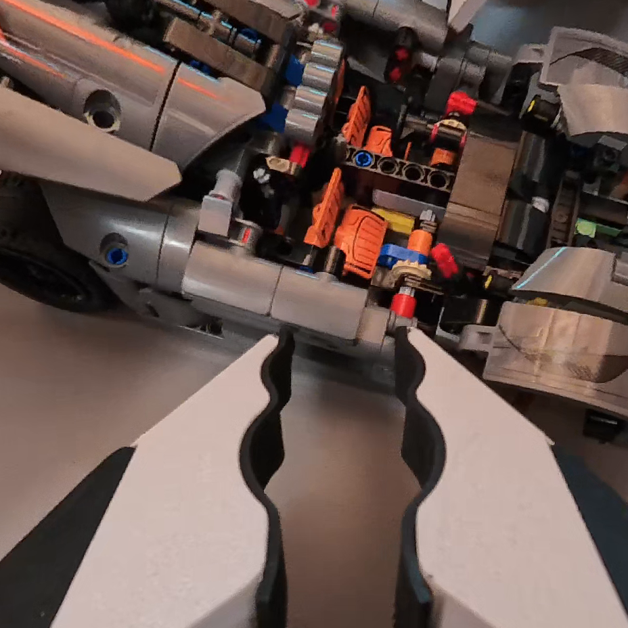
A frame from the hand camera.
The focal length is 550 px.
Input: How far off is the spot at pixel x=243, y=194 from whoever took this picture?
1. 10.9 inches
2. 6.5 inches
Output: 2
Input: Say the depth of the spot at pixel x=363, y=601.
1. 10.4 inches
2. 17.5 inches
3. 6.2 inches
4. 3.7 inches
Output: 3
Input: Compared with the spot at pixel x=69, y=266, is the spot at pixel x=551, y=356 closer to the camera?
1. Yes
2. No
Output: 1
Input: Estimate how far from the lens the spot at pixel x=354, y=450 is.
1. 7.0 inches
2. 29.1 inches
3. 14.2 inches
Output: 1
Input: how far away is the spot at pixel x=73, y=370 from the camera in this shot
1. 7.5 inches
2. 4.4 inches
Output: 1
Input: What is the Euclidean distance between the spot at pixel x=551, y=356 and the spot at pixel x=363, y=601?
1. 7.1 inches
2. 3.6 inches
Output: 2
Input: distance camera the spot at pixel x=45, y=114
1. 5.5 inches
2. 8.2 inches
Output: 1
